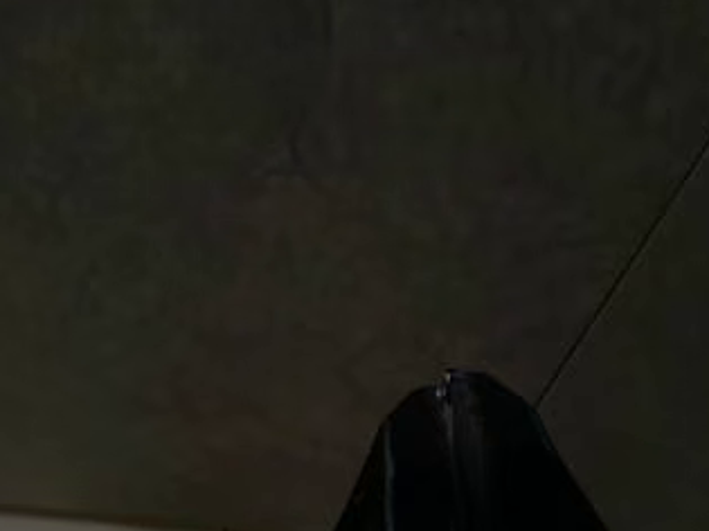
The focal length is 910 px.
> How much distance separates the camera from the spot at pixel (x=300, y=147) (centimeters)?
40.7 cm.
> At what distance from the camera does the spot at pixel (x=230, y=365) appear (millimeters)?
567 mm.
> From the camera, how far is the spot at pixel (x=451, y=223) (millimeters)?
444 mm.
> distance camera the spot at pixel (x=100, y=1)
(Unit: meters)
0.350 m.
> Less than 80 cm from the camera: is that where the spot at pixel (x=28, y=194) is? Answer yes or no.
Yes.
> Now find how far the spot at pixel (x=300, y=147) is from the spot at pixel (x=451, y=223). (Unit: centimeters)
8.6 cm.
